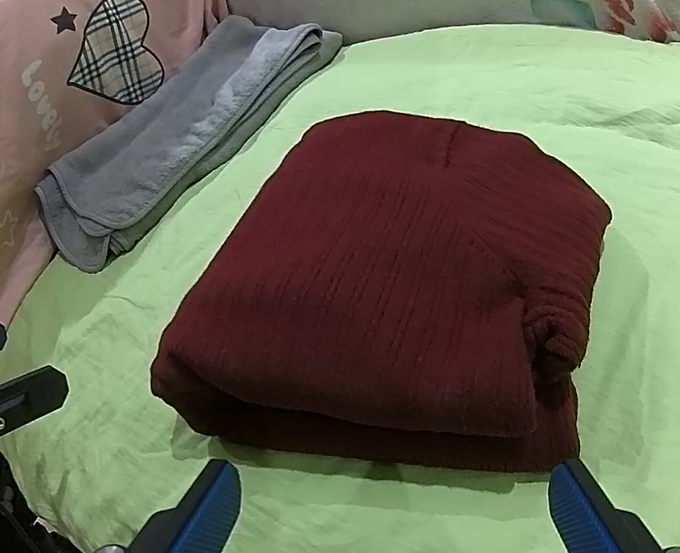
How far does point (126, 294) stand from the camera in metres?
0.446

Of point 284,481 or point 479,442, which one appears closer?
point 479,442

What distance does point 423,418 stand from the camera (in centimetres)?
18.8

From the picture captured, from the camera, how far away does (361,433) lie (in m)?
0.228

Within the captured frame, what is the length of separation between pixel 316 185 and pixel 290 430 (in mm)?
156

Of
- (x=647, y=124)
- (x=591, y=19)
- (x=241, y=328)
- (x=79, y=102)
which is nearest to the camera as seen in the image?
(x=241, y=328)

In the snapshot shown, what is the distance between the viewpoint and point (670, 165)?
0.957 ft

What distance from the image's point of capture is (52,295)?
1.740 feet

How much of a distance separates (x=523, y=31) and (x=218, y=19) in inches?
22.43

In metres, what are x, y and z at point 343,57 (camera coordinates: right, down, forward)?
(-0.003, -0.342, 0.657)

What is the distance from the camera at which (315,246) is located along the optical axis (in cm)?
25.0

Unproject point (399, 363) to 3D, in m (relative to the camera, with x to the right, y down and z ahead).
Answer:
(0.025, 0.037, 0.192)

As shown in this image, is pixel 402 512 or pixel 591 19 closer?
pixel 402 512

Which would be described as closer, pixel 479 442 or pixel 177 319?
pixel 479 442

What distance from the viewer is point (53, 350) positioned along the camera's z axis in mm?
437

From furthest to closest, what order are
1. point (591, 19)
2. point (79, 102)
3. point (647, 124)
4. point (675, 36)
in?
point (79, 102) → point (591, 19) → point (675, 36) → point (647, 124)

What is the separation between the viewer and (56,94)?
558mm

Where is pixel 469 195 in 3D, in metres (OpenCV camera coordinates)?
(0.077, -0.050, 0.268)

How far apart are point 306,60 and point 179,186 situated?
0.887ft

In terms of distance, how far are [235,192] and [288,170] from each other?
7.67 inches

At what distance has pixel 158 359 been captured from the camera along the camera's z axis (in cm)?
24.4

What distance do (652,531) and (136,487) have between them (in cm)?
30.8

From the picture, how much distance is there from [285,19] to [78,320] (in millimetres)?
597
